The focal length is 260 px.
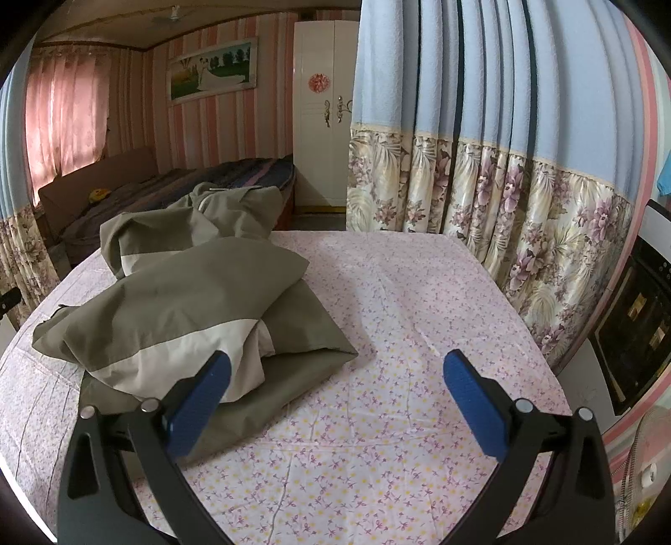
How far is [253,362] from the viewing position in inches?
8.74

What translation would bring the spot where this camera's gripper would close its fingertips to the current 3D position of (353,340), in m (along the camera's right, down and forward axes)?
(0.021, 0.043, 0.180)

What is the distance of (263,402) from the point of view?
214 mm

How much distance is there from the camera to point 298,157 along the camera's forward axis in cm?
246.4

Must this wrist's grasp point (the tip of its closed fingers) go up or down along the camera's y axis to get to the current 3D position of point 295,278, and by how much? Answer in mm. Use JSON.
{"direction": "up", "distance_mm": 33}

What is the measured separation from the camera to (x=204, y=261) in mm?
237

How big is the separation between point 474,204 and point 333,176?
2.23m

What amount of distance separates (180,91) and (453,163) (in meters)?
3.72

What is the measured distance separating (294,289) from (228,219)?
5.86 inches

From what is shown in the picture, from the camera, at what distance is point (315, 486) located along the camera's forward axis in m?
0.16

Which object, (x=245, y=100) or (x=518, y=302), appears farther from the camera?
(x=245, y=100)

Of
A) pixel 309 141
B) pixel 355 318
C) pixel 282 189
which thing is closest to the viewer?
pixel 355 318

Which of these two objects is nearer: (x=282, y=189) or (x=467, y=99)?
(x=467, y=99)

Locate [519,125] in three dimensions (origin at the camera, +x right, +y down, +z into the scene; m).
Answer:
(0.425, -0.347, 0.406)

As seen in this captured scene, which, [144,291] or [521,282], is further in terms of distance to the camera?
[521,282]

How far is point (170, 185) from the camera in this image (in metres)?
2.06

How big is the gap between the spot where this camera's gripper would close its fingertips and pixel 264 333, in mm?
134

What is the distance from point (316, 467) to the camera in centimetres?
17.9

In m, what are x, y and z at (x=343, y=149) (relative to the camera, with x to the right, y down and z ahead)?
(0.076, -1.284, 2.412)

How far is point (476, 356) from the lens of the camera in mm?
278

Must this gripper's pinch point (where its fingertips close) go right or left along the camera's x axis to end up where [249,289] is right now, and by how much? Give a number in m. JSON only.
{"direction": "left", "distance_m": 0.085}

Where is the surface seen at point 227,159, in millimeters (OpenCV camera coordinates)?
(-1433, -1537, 2975)

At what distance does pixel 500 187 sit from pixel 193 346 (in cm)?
67.1

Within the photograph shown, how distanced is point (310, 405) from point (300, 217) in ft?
8.25

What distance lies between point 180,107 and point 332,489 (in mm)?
3982

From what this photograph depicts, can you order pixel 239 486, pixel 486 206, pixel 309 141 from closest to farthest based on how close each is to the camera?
pixel 239 486
pixel 486 206
pixel 309 141

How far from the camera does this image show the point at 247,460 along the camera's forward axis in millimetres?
180
